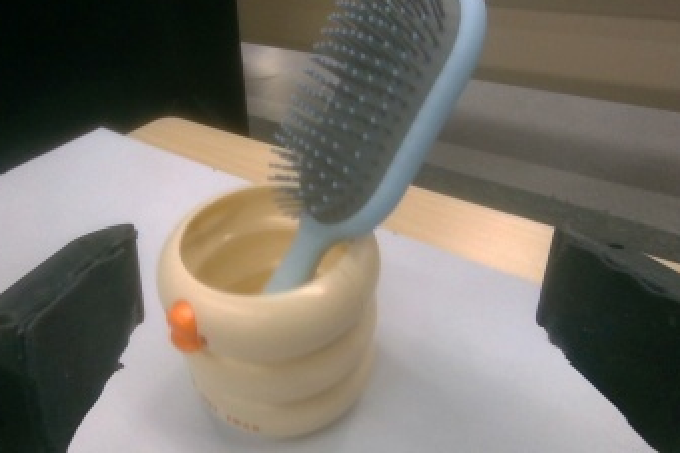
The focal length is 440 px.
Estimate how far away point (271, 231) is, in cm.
24.6
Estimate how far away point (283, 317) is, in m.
0.17
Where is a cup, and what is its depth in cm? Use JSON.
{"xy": [273, 337], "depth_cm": 17.2}
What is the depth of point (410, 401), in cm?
23.6
